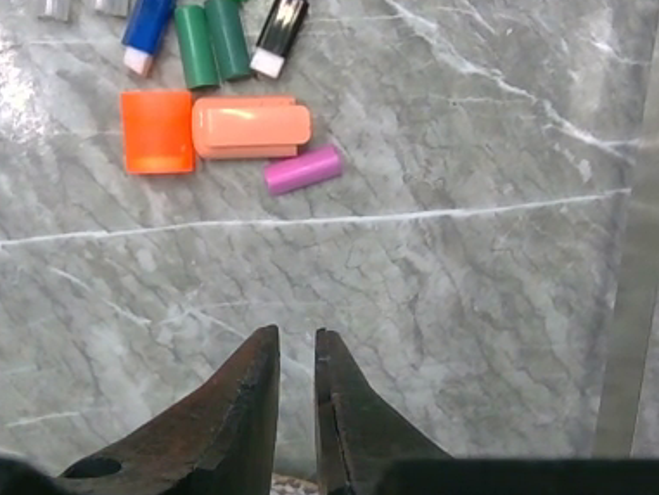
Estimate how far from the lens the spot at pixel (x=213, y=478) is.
0.072 m.
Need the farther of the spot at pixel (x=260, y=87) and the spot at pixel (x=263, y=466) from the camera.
The spot at pixel (x=260, y=87).
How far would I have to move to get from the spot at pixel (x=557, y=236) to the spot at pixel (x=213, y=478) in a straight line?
0.247 m.
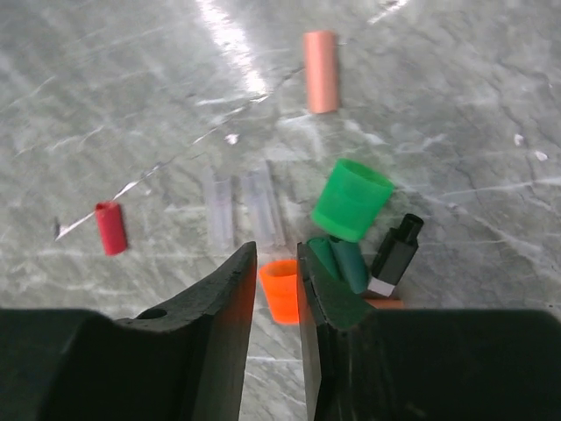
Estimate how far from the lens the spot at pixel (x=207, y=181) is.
0.178 m.
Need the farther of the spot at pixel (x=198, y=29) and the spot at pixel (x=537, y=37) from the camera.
The spot at pixel (x=198, y=29).
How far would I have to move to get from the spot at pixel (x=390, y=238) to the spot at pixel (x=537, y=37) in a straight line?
0.092 m.
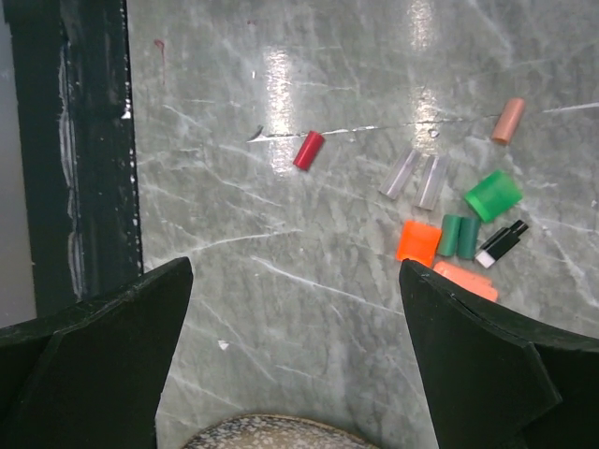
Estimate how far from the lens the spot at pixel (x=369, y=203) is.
0.289 m.
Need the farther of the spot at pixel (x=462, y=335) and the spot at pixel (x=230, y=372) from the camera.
The spot at pixel (x=230, y=372).
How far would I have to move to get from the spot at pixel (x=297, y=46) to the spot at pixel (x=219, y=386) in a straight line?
0.295 m.
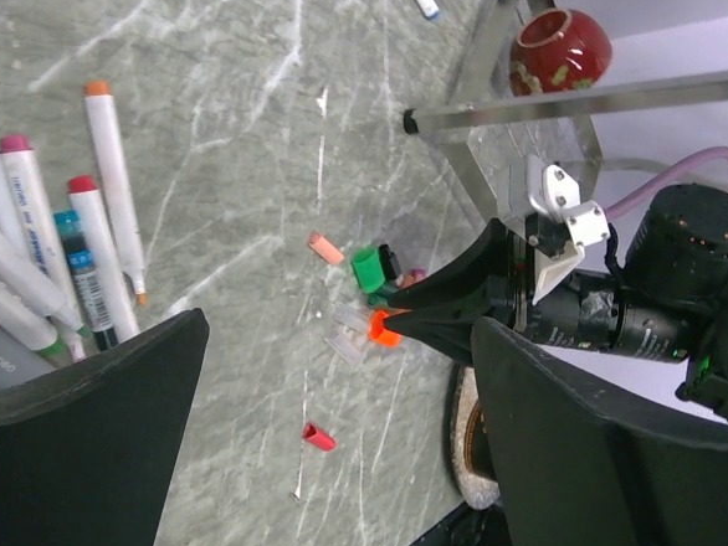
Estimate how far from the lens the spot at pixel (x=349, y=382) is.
0.414 m.
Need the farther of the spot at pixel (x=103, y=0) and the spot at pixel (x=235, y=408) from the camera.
The spot at pixel (x=235, y=408).
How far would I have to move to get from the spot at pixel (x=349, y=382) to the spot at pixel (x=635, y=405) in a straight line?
0.343 m.
